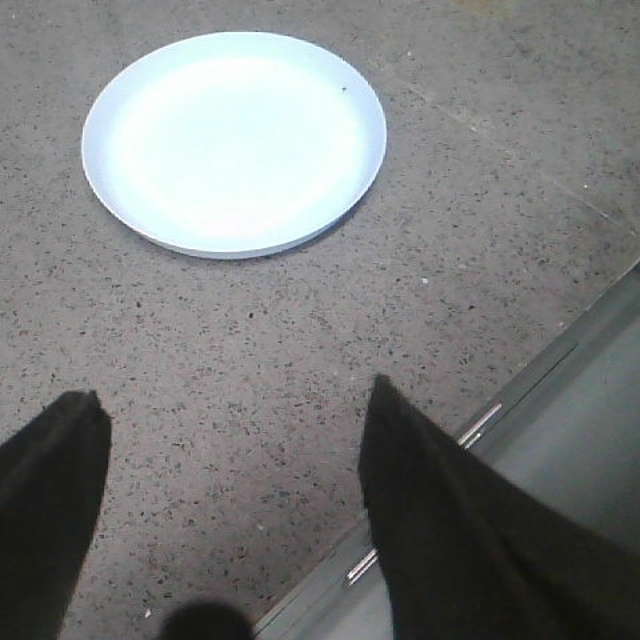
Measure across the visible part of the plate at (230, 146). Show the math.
Real size ≈ 18.1 cm
Edges: (82, 145), (384, 145)
Size in the image = 384 − 82 = 302 px
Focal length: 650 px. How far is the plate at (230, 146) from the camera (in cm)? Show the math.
Distance from the camera = focal length × real size ÷ size in the image = 650 × 18.1 ÷ 302 = 39.0 cm
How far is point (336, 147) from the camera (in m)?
0.403
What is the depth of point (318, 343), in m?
0.336
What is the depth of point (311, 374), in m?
0.327
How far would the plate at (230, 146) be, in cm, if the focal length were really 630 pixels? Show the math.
Distance from the camera = focal length × real size ÷ size in the image = 630 × 18.1 ÷ 302 = 37.8 cm
